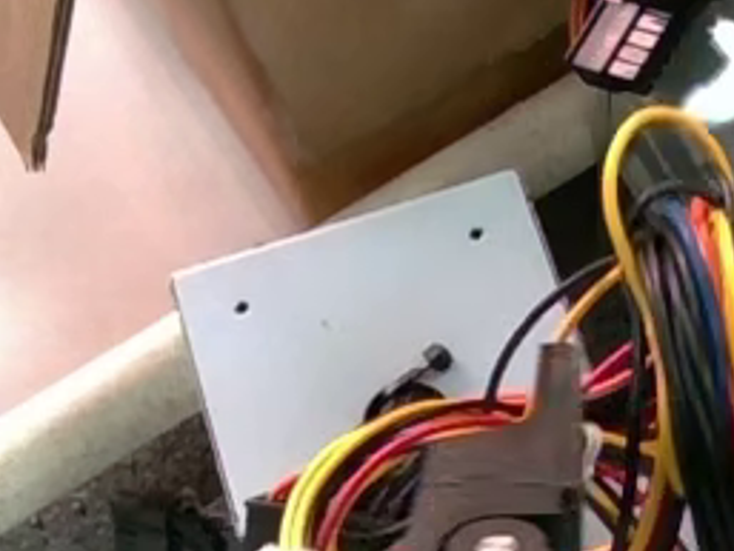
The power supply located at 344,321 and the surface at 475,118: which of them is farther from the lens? surface at 475,118
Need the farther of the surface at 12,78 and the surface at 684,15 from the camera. surface at 12,78
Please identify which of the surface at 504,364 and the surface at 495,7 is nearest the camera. surface at 504,364
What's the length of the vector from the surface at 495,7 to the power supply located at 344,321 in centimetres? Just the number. 13.8
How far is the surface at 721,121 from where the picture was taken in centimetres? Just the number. 28.6
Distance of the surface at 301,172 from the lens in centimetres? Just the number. 40.3
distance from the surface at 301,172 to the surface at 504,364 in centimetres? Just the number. 15.3
